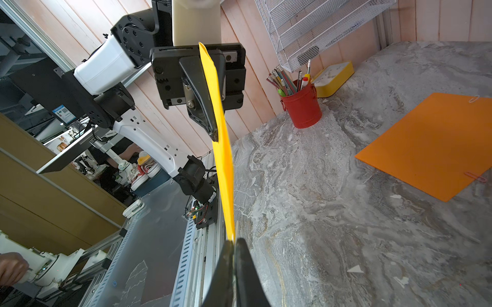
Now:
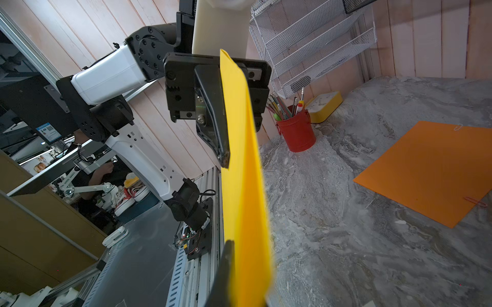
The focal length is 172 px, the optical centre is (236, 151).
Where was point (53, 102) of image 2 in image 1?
[64, 85]
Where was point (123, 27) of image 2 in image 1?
[122, 2]
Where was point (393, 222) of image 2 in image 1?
[389, 196]
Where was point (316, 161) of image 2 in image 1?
[319, 137]
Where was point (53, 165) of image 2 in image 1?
[71, 145]
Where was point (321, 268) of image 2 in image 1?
[315, 237]
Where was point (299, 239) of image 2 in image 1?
[297, 212]
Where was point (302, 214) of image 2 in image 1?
[302, 189]
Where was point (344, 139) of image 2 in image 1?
[350, 114]
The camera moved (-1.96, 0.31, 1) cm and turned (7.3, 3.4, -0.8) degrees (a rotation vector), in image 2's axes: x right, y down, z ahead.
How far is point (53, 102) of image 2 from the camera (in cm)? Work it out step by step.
Same point in image 1: (64, 85)
Lens distortion: small
Corrected for the turn = (64, 85) rotated by (-7.3, -3.4, 0.8) degrees = (51, 103)
Shift in x = 51 - 53 = -2 px, too small to triangulate
Depth by eye ≈ 71.1 cm
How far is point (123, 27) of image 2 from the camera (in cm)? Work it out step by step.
Same point in image 1: (122, 2)
Lens distortion: small, but non-square pixels can throw off triangulation
Depth by eye ≈ 58.6 cm
